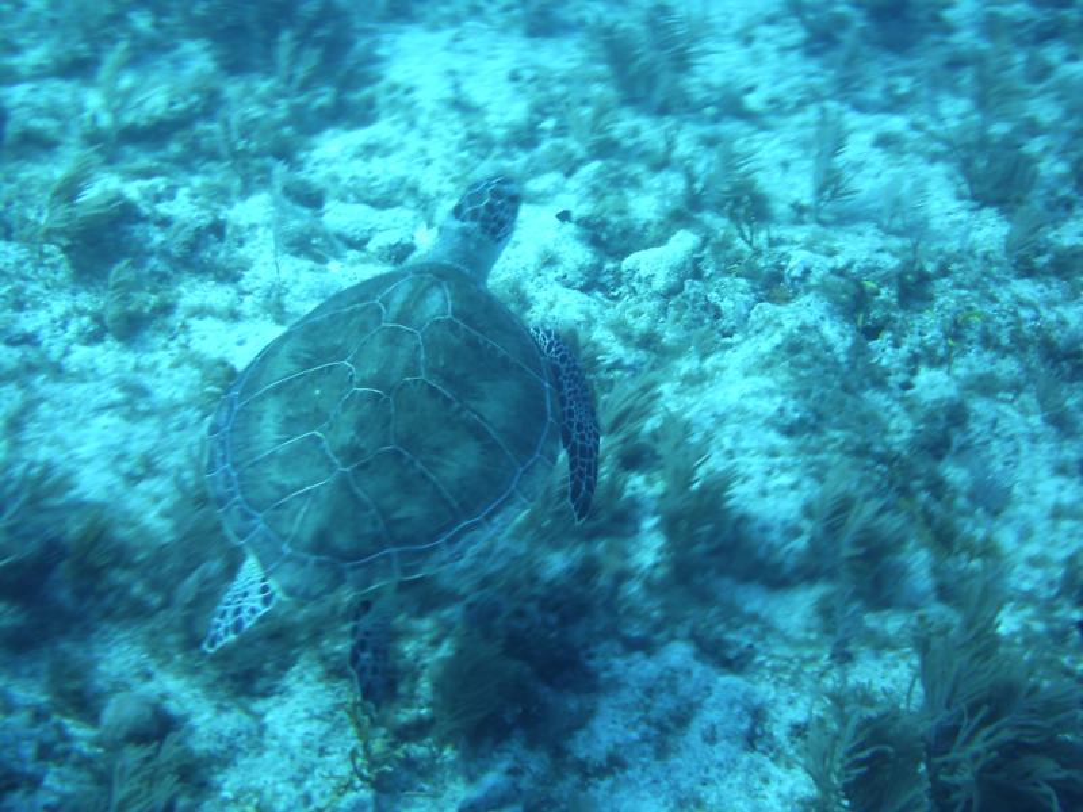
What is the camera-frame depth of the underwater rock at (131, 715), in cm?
236.7
